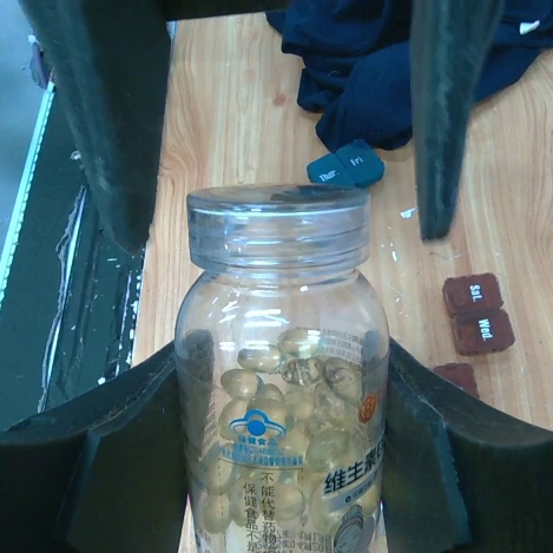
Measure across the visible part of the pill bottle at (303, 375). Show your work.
True size ≈ 4.5 cm
Opposite edges: (178, 375), (386, 375)
Apparent size = 386 - 178 = 208 px
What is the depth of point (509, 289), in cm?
36.0
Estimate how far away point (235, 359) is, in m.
0.087
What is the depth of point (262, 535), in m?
0.097
